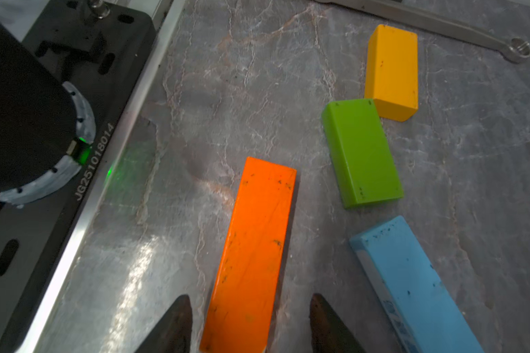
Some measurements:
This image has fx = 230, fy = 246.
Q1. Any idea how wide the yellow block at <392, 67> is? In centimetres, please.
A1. 3.2

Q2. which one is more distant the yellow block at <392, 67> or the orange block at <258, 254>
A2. yellow block

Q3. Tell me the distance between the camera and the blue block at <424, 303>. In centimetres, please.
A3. 11.2

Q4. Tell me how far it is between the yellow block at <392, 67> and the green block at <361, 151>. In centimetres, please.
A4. 6.4

